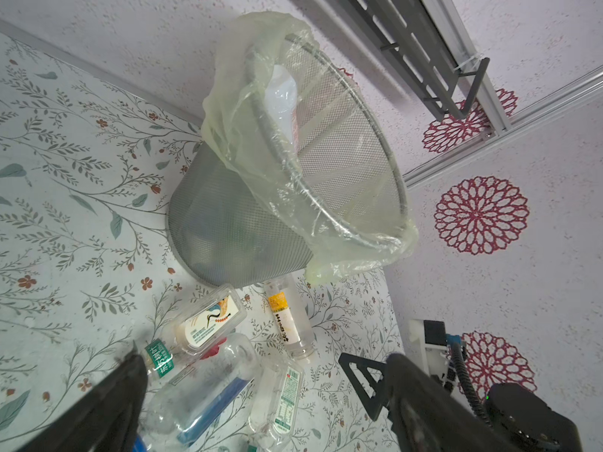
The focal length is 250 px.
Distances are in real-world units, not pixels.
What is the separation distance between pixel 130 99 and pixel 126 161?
0.426 feet

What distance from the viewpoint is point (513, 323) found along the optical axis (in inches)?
26.65

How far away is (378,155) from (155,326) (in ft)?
1.306

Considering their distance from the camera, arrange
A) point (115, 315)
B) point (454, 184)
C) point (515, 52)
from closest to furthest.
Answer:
point (115, 315)
point (515, 52)
point (454, 184)

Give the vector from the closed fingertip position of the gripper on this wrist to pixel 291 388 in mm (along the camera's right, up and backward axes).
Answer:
(-5, -180, -292)

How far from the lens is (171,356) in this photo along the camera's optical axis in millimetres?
294

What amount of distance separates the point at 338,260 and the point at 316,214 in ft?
0.249

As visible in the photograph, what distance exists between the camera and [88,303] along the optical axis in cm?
28.5

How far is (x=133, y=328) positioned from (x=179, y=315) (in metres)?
0.059

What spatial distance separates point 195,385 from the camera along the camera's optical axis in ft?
1.121

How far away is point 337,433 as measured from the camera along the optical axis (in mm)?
494

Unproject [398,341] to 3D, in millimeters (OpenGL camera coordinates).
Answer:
(273, -311, -771)

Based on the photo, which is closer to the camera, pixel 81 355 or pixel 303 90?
pixel 81 355

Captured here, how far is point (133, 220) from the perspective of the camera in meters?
0.358

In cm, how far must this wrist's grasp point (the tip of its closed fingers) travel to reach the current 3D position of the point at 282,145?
14.8

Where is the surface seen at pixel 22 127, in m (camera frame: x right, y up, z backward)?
(-0.375, 0.125, -0.295)

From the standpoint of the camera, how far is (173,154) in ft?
1.476

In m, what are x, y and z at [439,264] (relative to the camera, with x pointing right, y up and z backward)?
(0.403, -0.106, -0.812)

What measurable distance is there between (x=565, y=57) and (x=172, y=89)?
0.815 meters

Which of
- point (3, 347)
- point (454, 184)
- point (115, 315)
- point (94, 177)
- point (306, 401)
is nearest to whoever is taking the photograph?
point (3, 347)

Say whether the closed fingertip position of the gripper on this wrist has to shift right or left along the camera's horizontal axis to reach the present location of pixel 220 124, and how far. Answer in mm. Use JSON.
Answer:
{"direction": "left", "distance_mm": 63}

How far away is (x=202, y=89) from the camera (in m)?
0.508

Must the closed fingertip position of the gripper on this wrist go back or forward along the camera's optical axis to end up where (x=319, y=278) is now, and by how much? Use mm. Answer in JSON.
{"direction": "forward", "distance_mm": 223}

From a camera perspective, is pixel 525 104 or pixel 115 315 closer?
pixel 115 315

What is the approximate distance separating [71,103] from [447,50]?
650 millimetres

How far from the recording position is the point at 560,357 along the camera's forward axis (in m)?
0.617

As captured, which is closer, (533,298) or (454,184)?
(533,298)
